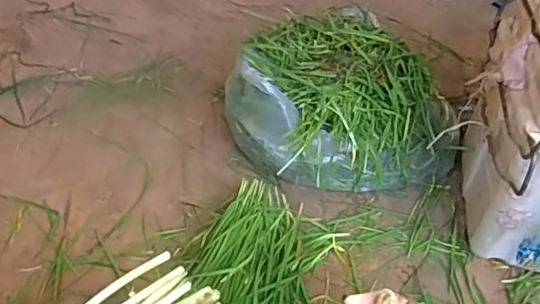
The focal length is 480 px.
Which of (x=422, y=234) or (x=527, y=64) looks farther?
(x=422, y=234)

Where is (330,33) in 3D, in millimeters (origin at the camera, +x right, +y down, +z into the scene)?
(139, -270, 1111)

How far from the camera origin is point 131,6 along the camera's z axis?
167.1cm

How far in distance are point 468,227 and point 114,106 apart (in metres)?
0.933

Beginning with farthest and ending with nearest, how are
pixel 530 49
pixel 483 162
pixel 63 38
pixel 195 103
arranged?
pixel 63 38, pixel 195 103, pixel 483 162, pixel 530 49

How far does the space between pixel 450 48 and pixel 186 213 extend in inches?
42.69

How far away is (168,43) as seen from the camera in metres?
1.542

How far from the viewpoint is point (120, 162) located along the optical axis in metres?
1.159

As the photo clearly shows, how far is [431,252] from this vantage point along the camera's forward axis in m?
1.024

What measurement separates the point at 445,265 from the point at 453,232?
93 millimetres

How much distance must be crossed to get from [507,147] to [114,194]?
826 mm

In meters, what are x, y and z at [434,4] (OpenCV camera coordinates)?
(0.613, -0.546, 1.801)

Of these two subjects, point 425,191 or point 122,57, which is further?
point 122,57

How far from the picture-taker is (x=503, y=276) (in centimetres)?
98.8

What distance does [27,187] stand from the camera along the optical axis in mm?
1076

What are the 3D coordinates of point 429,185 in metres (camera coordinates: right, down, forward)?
(0.385, 0.081, 1.150)

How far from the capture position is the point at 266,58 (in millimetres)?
1032

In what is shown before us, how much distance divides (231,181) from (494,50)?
2.131ft

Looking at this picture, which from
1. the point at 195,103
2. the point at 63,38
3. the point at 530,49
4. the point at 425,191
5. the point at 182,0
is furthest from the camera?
the point at 182,0

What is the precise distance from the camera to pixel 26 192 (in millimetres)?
1067

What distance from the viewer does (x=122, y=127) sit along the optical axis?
1.238 metres

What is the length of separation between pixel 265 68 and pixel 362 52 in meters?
0.221
